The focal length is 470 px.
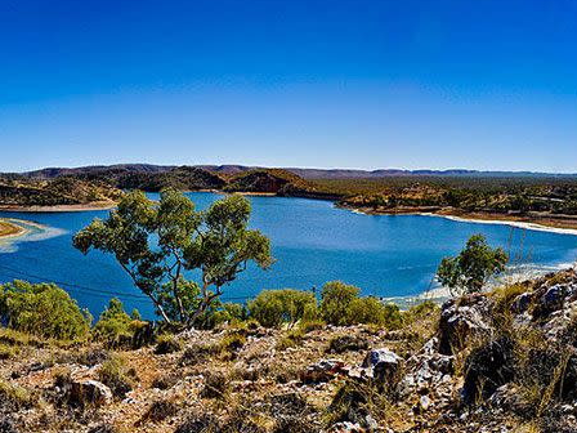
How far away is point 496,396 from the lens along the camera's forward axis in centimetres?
494

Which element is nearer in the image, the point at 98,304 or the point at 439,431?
the point at 439,431

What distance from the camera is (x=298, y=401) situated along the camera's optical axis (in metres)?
6.54

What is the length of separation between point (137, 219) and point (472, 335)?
12.9 metres

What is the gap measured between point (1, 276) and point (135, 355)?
140ft

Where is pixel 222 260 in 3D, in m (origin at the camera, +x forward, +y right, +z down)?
(17.41, -2.48, 1.66)

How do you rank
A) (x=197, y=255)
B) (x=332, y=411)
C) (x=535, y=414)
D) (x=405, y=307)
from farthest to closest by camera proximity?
(x=405, y=307)
(x=197, y=255)
(x=332, y=411)
(x=535, y=414)

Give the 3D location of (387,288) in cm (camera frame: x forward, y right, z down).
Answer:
(4641, 932, 687)

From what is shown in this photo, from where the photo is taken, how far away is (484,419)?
471 centimetres

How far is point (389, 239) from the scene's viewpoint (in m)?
75.3

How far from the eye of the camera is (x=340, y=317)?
20.5m

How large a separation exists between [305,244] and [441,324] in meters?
61.7

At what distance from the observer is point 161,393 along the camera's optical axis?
7888mm

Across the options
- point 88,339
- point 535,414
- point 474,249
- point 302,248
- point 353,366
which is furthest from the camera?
point 302,248

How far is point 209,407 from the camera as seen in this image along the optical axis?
704cm

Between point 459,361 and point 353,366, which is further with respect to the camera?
point 353,366

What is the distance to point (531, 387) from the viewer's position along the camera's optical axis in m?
4.73

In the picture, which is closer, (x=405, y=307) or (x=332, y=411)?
(x=332, y=411)

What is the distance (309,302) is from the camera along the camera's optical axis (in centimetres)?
2806

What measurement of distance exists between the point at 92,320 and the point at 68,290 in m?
12.1

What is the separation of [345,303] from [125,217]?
43.4 ft

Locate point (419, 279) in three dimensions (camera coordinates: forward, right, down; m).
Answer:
(49.96, 13.26, 6.43)

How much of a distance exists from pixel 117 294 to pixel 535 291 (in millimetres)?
39024
